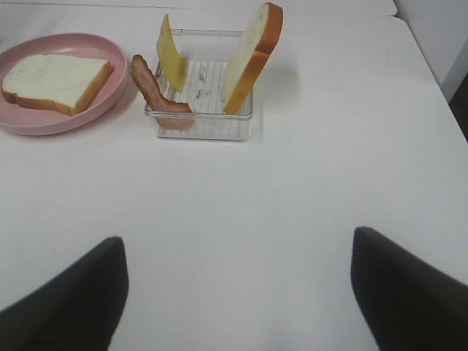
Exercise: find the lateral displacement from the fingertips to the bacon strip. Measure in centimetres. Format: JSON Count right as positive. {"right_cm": -10.2}
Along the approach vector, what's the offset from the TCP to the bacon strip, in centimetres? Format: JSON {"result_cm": 34.7}
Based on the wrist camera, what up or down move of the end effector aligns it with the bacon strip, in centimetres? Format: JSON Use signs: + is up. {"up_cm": 1.4}
